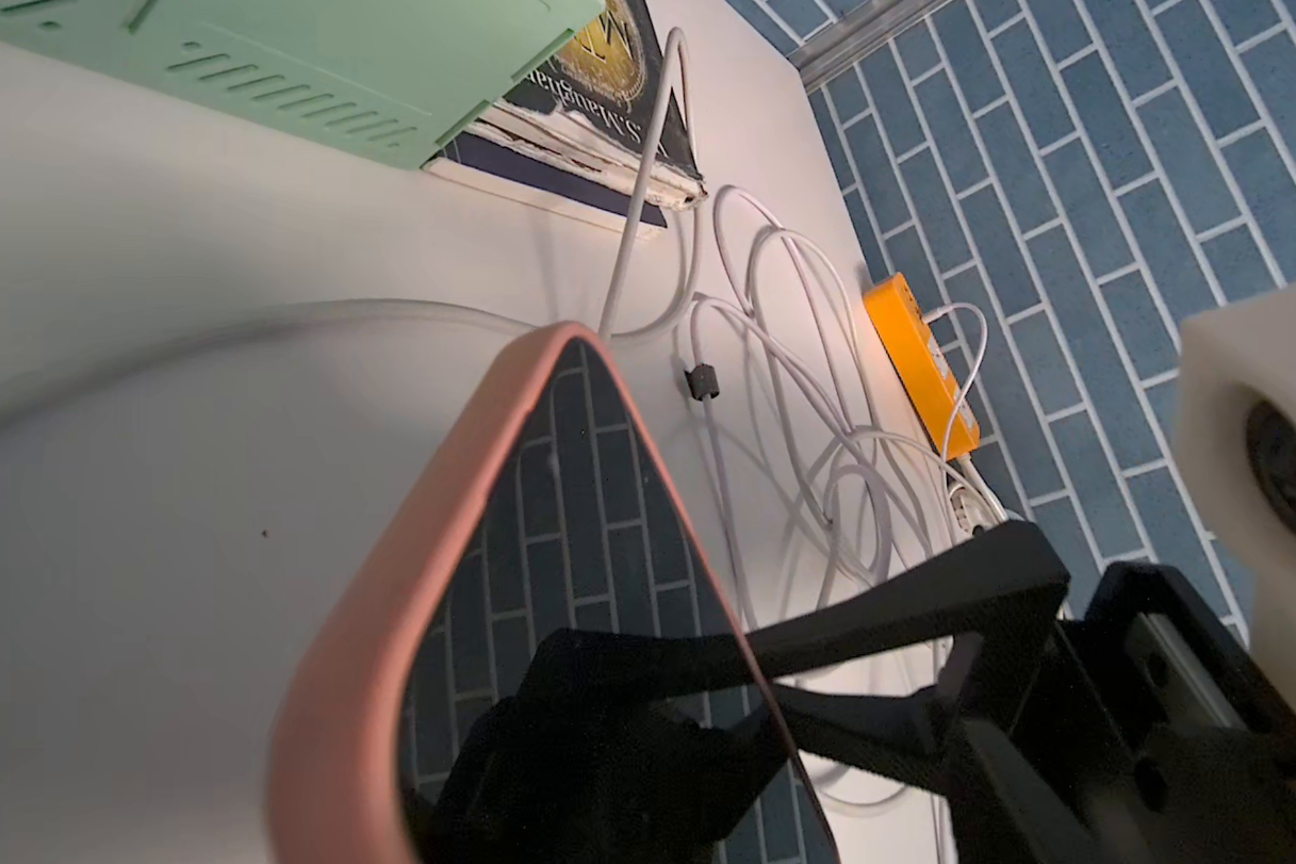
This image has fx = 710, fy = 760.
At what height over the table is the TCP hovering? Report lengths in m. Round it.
0.11 m
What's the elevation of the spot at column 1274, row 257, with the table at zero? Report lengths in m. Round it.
0.28 m
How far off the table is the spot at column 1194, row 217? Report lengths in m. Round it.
0.25 m
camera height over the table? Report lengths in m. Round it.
0.17 m
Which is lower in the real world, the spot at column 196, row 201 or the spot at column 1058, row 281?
the spot at column 196, row 201
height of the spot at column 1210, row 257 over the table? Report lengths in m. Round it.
0.25 m
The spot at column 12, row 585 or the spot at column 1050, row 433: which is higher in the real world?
the spot at column 1050, row 433
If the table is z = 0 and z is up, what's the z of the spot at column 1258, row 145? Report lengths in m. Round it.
0.30 m
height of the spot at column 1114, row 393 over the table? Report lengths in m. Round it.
0.14 m
